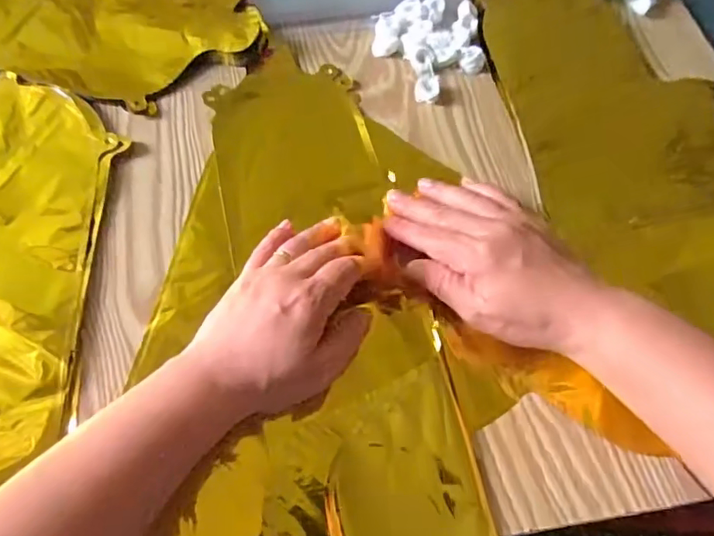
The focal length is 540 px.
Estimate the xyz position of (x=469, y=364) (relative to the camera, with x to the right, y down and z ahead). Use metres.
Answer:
(0.071, 0.063, 0.361)

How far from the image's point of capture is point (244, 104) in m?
0.441

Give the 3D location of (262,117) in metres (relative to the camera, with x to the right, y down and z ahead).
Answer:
(-0.078, -0.121, 0.437)

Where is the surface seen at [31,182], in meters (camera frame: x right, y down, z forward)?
(-0.241, -0.063, 0.380)

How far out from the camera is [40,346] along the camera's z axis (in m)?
0.326

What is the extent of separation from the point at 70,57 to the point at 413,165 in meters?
0.302

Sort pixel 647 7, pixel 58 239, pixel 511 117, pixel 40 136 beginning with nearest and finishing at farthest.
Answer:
1. pixel 58 239
2. pixel 40 136
3. pixel 511 117
4. pixel 647 7

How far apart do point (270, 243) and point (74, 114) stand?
0.649ft

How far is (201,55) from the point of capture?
0.447 meters

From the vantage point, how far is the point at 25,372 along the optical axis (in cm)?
31.6

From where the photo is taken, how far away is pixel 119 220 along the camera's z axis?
0.380 meters

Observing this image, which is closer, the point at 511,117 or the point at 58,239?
the point at 58,239

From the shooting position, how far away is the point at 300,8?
0.484m

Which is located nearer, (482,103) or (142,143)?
(142,143)

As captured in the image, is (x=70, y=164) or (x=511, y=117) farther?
(x=511, y=117)

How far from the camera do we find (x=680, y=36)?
1.746ft

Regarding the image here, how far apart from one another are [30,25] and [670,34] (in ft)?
1.884

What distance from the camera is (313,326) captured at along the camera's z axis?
31.1 centimetres

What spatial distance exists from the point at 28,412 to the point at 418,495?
239mm

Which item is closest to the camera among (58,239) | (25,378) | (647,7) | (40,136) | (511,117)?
(25,378)

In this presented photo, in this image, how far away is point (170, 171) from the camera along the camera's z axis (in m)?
0.405

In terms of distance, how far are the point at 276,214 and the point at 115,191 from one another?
0.121m

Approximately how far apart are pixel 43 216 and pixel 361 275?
233 millimetres
